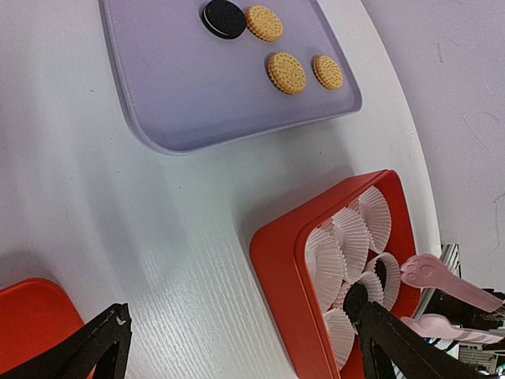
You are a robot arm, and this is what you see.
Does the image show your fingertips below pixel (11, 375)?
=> No.
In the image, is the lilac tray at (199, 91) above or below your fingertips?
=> Above.
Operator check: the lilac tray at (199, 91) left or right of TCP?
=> Left.
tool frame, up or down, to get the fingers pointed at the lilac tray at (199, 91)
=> Up.
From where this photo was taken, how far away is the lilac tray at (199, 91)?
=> 8.3 inches.
